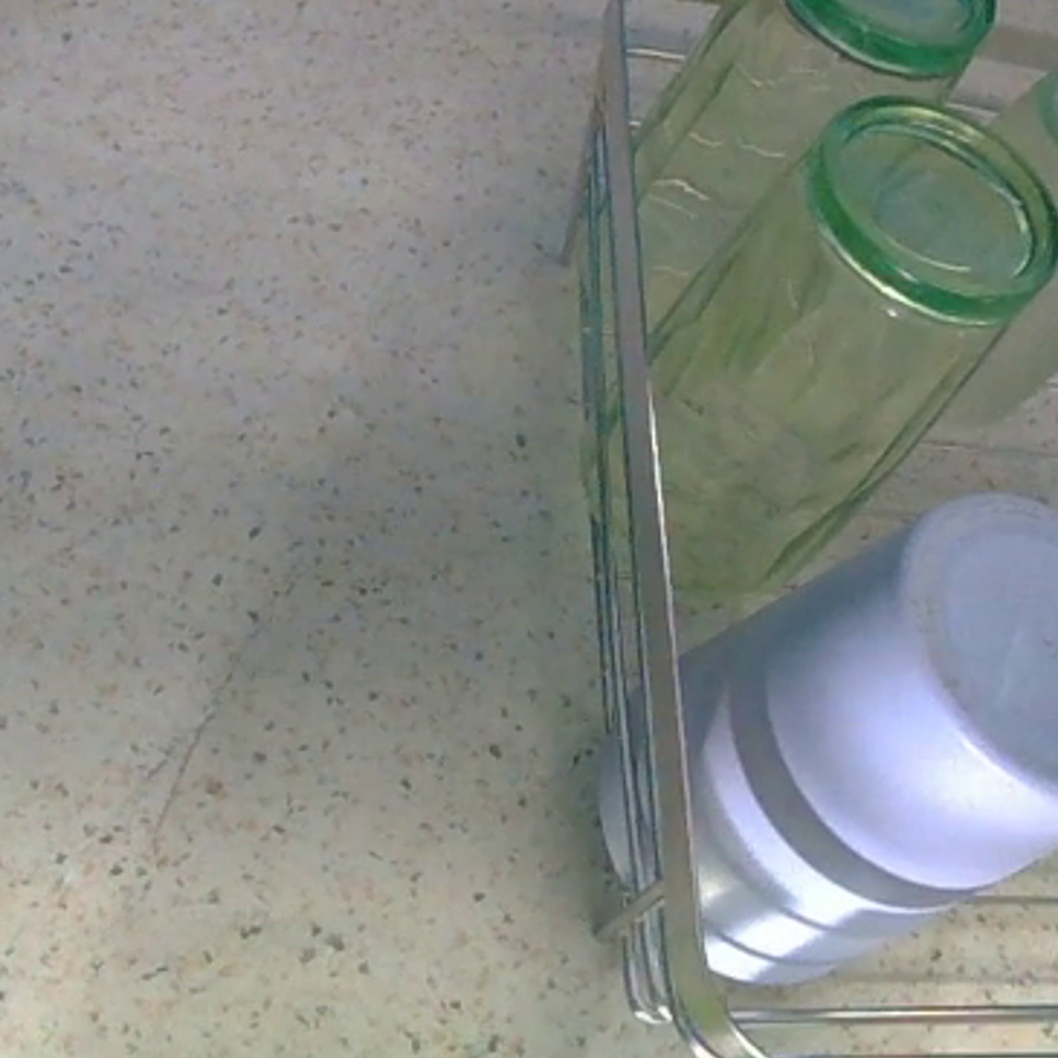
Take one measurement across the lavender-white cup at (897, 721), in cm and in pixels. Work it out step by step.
Physical size ~ 6.8 cm
Edges: (816, 581), (992, 884)
Apparent size = sqrt((992 - 816)**2 + (884 - 581)**2) = 350 px
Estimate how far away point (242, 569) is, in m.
0.336
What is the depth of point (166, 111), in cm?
42.1
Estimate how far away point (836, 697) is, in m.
0.211
